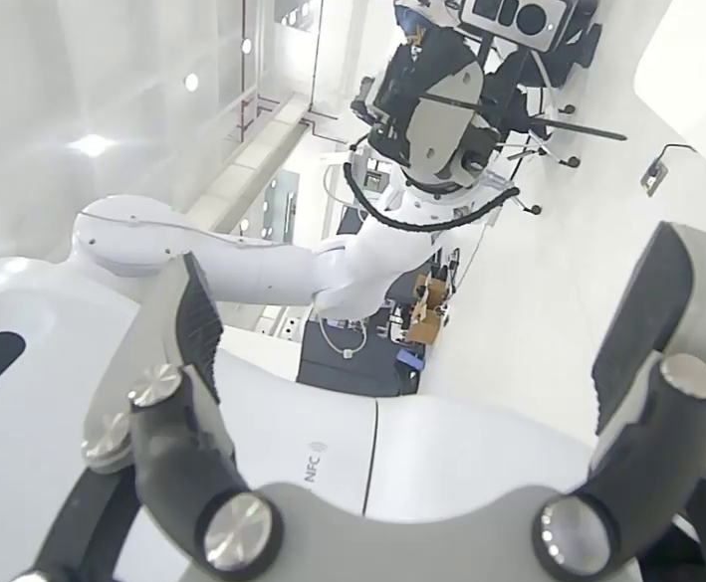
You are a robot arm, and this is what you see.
Question: Range to point 519,42?
Answer: 247 mm

Question: Quick one: depth of point 84,390?
Answer: 344 mm

Question: Estimate how far from the lens point 576,363 is.
Answer: 1889 mm

